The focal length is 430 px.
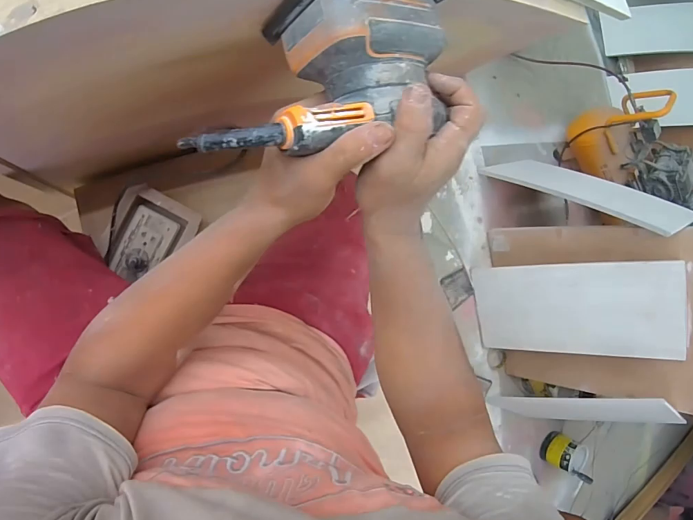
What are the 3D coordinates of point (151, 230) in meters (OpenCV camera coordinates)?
(-0.290, -0.052, 0.593)

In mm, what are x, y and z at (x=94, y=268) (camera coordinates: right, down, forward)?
(-295, 0, 437)

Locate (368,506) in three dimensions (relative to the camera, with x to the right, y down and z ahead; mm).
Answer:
(15, 148, 227)

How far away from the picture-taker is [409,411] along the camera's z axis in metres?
0.36

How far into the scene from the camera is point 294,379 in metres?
0.40

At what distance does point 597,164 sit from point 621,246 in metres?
0.54

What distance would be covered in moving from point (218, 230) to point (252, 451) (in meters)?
0.17

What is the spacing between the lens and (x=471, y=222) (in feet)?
4.82

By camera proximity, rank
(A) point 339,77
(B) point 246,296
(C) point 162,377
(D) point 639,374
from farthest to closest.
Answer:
1. (D) point 639,374
2. (B) point 246,296
3. (C) point 162,377
4. (A) point 339,77

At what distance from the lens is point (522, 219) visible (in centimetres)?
155.9

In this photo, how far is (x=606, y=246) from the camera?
1.12 meters

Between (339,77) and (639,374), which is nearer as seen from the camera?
(339,77)

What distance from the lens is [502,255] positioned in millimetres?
1452

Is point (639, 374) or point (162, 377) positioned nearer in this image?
point (162, 377)

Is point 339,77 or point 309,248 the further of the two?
point 309,248

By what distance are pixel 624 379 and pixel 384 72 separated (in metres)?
1.40

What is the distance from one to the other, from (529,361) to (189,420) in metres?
1.48

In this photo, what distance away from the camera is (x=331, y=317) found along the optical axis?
1.715 feet

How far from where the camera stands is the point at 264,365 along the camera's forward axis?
0.39 meters

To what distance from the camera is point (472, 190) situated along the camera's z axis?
57.47 inches

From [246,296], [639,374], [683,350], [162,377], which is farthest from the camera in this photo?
[639,374]

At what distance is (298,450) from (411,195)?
20.2cm

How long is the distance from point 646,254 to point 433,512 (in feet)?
3.91
